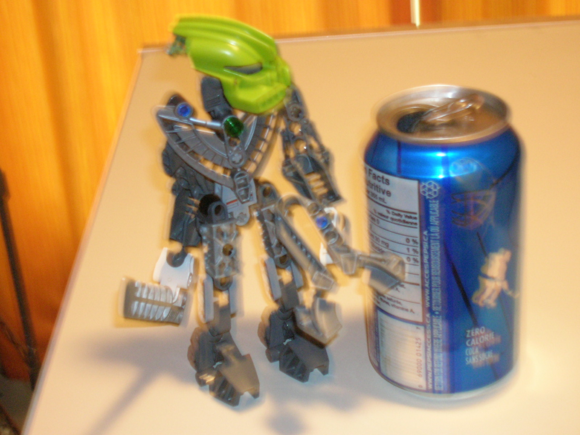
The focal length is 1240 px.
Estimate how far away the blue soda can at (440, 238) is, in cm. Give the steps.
Endpoints: (442, 86), (442, 395)
Physical span ≈ 13.4 cm
Apparent span = 395 - 86 = 309 px
Distance from the camera = focal length * physical span / apparent span = 1240 * 13.4 / 309 = 53.8 cm
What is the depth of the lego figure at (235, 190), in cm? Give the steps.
Endpoints: (232, 19), (232, 405)
Physical span ≈ 15.9 cm
Apparent span = 405 - 19 = 386 px
Distance from the camera = focal length * physical span / apparent span = 1240 * 15.9 / 386 = 51.1 cm
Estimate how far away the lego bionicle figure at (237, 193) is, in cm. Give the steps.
Endpoints: (233, 19), (233, 404)
Physical span ≈ 15.9 cm
Apparent span = 404 - 19 = 385 px
Distance from the camera = focal length * physical span / apparent span = 1240 * 15.9 / 385 = 51.2 cm
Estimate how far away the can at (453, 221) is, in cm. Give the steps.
Endpoints: (442, 84), (442, 395)
Physical span ≈ 13.4 cm
Apparent span = 395 - 84 = 311 px
Distance from the camera = focal length * physical span / apparent span = 1240 * 13.4 / 311 = 53.4 cm
